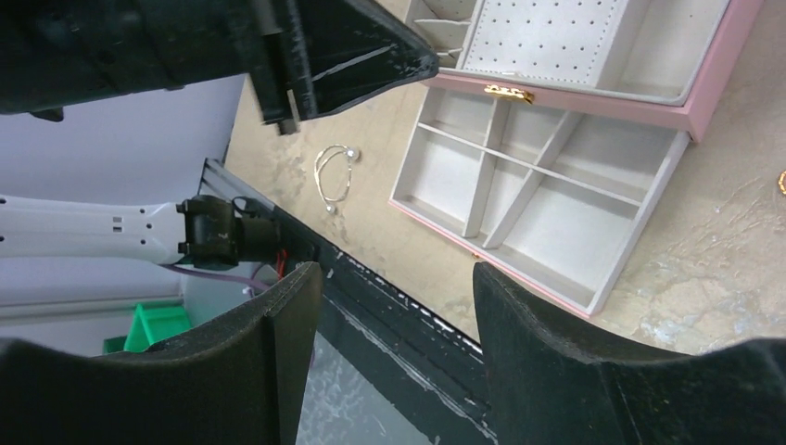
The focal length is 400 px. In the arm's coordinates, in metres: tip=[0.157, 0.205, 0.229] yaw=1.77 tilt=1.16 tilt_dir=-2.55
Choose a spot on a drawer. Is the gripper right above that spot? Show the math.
Drawer: pixel (533, 180)
Going straight down, the gripper lands at: (583, 271)
Offset right in the image ≈ -0.030 m
Offset up in the image ≈ 0.073 m
Image right, in the arm's axes = (cos(yaw), sin(yaw)) = (cos(1.77), sin(1.77)) = (-0.198, 0.980)
Image up, in the arm's axes = (-sin(yaw), cos(yaw)) = (-0.980, -0.198)
Move = offset right × image right + offset up × image up = -0.030 × (-0.198, 0.980) + 0.073 × (-0.980, -0.198) = (-0.066, -0.044) m
New position = tip + move = (0.157, 0.205) + (-0.066, -0.044) = (0.091, 0.161) m
Length of the move = √((-0.066)² + (-0.044)²) = 0.079 m
Lined up (within 0.02 m)? 0.079 ≥ 0.02, so no
